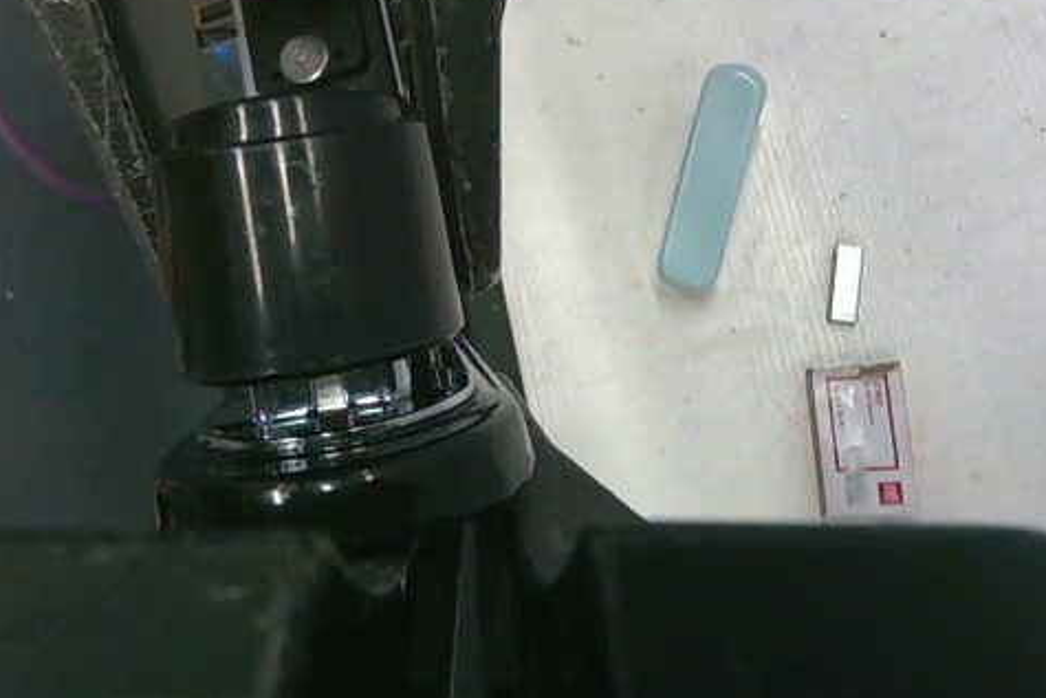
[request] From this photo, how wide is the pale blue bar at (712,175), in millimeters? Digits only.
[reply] 28
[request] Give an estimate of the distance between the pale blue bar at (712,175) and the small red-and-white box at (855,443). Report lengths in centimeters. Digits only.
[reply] 14
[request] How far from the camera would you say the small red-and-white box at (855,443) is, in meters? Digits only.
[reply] 0.39
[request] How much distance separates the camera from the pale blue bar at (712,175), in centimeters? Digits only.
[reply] 39
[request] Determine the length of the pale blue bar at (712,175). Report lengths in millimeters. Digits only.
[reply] 103
